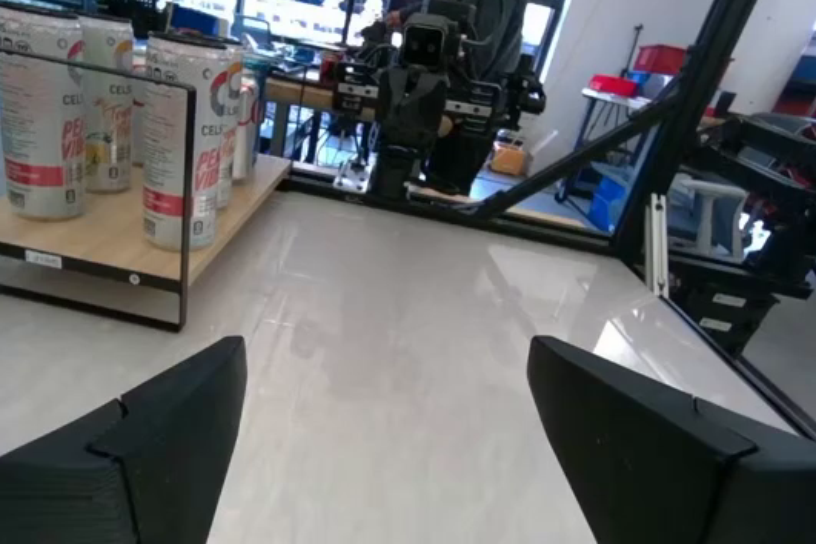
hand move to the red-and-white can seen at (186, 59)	11.6 centimeters left, then 7.7 centimeters up, then 26.6 centimeters forward
